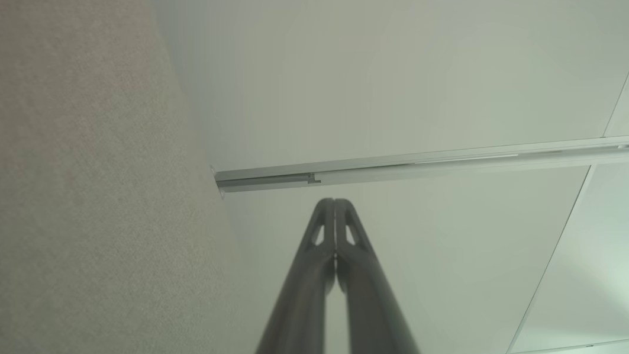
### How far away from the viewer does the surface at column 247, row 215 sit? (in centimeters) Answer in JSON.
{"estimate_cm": 80.5}

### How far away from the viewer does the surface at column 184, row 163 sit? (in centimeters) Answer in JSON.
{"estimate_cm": 33.2}

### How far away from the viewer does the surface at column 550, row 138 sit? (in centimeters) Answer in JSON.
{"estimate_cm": 68.2}

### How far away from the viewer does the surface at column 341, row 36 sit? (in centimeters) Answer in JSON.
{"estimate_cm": 57.4}

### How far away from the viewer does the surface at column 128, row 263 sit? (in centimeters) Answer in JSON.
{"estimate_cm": 22.4}

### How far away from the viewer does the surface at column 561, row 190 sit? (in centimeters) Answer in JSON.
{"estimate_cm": 76.8}

